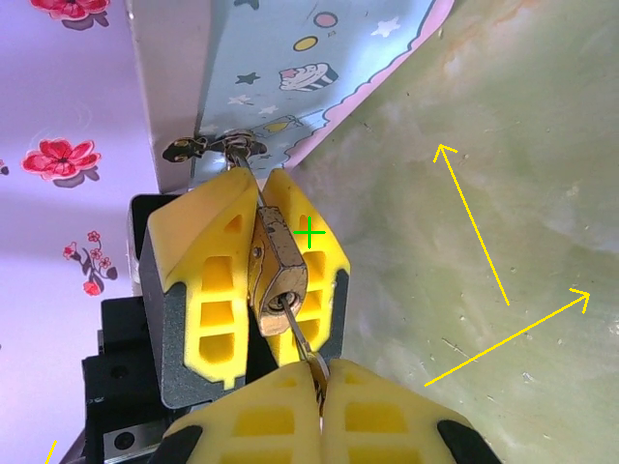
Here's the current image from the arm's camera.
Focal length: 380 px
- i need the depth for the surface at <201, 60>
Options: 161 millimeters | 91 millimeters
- 91 millimeters
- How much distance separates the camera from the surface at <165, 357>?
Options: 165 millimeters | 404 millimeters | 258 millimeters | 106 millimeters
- 106 millimeters
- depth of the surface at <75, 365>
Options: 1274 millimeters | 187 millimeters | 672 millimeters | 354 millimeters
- 672 millimeters
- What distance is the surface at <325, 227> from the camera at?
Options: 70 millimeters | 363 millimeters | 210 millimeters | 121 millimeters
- 121 millimeters
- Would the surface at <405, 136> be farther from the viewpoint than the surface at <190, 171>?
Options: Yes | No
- No
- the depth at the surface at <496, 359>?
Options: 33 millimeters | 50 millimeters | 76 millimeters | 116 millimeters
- 116 millimeters
